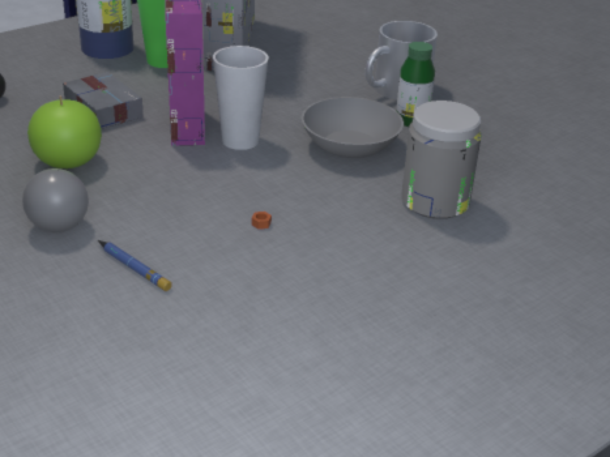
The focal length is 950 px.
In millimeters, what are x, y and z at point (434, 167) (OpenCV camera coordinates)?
(139, -65, 1016)

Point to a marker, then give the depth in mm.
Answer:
(136, 265), 947 mm

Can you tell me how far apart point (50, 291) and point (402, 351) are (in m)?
0.34

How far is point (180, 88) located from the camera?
3.698 feet

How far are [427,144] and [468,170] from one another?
0.187 ft

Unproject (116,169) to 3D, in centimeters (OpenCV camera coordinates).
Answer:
(-22.1, -7.0, 111.8)

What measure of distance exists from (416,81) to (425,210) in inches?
8.82

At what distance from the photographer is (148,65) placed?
1357 millimetres

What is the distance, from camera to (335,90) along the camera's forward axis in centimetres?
131.6

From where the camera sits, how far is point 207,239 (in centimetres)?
100.6

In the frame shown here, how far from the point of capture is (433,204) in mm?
1041

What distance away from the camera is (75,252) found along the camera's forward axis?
977mm

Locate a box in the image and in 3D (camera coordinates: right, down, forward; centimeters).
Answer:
(186,64), at (-13.8, -19.1, 111.1)

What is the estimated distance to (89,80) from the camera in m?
1.25

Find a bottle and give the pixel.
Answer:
[416,80]

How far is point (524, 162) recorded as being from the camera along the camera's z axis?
1.17 metres
